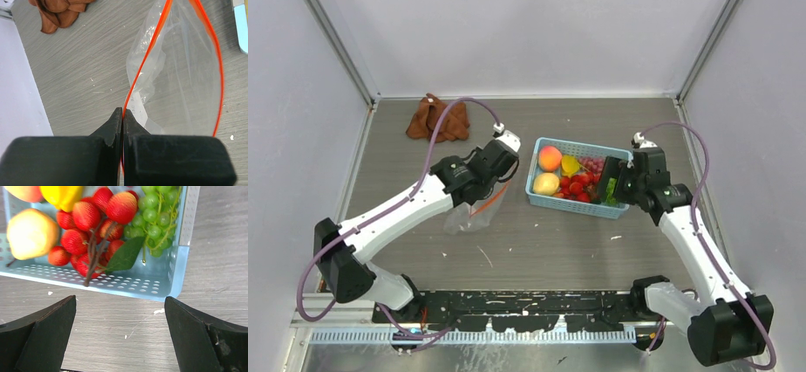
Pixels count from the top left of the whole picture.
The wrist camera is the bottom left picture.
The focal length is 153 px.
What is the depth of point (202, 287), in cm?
24.0
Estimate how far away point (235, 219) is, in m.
0.209
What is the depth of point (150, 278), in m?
0.245
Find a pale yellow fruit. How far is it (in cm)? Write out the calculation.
Location: (31, 234)
Opposite edges: (7, 239), (58, 226)
Apparent size = sqrt((58 - 7)^2 + (239 - 226)^2) = 53 px
Actual size ≈ 8.0 cm
Distance from the camera = focal length * actual size / apparent size = 153 * 8.0 / 53 = 23.1 cm
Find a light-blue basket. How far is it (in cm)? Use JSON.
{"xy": [128, 285], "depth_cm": 21.1}
